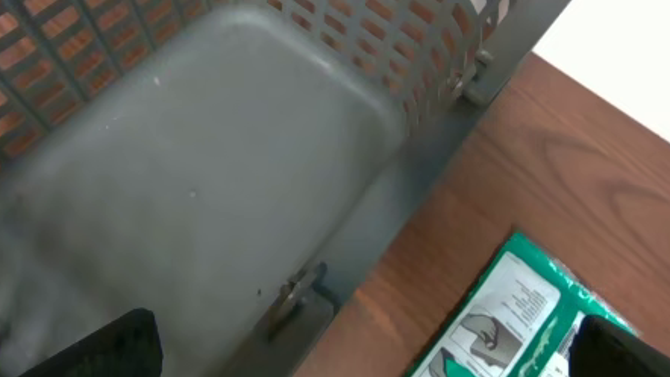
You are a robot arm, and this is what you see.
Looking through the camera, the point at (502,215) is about 463 millimetres away.
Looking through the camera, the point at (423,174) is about 170 millimetres away.
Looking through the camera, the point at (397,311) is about 421 millimetres away.
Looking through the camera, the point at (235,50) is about 479 millimetres away.
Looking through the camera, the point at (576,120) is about 513 millimetres away.
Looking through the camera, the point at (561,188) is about 480 millimetres away.
